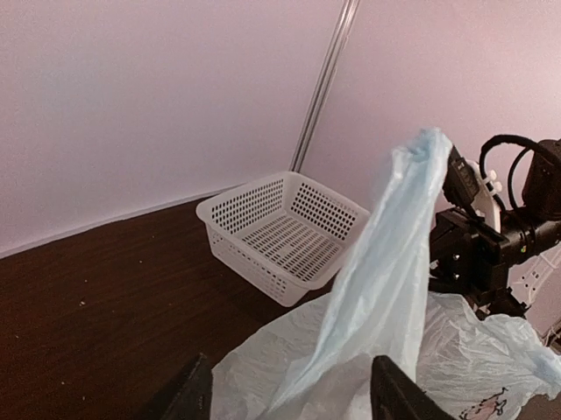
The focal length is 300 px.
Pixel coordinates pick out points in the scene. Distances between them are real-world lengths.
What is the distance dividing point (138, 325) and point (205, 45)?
54.8cm

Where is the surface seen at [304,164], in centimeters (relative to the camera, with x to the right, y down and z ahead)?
(5.8, -19.0, 102.9)

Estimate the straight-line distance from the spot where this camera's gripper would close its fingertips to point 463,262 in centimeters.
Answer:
21.2

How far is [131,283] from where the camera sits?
448 millimetres

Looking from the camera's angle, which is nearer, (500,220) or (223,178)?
(500,220)

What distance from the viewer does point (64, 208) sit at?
468mm

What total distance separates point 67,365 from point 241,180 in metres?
0.679

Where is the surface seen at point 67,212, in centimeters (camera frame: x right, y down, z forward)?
(-44.0, -1.4, 47.8)

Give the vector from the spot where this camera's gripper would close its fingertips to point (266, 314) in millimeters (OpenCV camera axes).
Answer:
(-37, 111, 395)

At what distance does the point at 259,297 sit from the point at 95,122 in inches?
17.45

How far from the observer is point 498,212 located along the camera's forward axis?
21.9 centimetres

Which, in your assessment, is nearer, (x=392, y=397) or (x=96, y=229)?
(x=392, y=397)

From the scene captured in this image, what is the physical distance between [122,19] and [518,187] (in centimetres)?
95.5

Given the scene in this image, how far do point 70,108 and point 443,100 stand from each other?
85.6 cm

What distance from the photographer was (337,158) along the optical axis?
3.090 ft

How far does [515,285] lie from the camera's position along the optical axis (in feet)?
1.556

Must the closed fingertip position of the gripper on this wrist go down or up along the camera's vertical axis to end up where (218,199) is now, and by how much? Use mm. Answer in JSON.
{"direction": "up", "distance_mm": 89}

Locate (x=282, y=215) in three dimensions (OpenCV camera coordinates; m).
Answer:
(-0.014, -0.008, 0.756)

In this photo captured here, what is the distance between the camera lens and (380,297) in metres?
0.110

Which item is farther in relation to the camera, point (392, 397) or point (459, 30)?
point (459, 30)

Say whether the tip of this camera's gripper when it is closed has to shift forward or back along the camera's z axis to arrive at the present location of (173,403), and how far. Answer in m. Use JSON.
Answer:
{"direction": "back", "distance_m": 0.031}

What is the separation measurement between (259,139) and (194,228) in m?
0.348

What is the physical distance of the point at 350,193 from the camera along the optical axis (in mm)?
940

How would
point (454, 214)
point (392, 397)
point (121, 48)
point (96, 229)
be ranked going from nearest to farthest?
point (392, 397) → point (454, 214) → point (121, 48) → point (96, 229)

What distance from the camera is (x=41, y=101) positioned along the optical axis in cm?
34.1

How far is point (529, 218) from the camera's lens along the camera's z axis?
0.753 feet

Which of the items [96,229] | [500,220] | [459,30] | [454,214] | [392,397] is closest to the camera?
[392,397]
